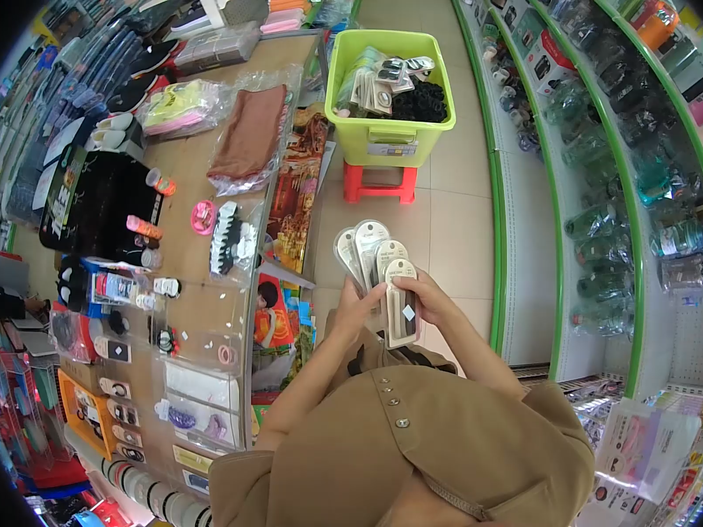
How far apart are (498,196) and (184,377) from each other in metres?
1.600

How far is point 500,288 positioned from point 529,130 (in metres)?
0.959

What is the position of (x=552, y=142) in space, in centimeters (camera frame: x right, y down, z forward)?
(89.5, -55.2, 87.6)

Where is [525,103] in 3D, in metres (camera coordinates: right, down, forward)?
(1.064, -1.002, 1.194)

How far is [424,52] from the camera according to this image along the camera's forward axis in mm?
858

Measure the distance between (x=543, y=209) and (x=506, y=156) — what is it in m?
0.370

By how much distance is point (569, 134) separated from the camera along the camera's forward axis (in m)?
0.832

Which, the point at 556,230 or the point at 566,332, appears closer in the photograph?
the point at 566,332

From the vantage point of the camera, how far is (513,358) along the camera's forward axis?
1.092 metres

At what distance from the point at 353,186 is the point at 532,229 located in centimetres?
97.9

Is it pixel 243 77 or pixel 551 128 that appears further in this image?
pixel 551 128

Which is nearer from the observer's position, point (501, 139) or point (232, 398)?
point (232, 398)

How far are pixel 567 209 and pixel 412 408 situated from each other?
3.541ft

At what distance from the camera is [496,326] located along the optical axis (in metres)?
1.187

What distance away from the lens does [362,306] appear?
41.2 centimetres

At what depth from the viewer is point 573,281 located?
0.782 meters

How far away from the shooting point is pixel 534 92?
0.920 meters

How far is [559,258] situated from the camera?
32.38 inches

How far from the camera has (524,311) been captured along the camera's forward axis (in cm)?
112.7

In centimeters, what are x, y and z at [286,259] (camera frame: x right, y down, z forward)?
(-29.3, -1.6, 118.6)

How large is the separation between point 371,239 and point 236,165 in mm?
455

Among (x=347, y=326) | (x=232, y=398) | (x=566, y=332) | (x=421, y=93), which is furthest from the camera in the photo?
(x=566, y=332)

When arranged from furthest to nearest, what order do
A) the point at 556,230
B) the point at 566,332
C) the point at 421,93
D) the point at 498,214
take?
1. the point at 498,214
2. the point at 556,230
3. the point at 566,332
4. the point at 421,93
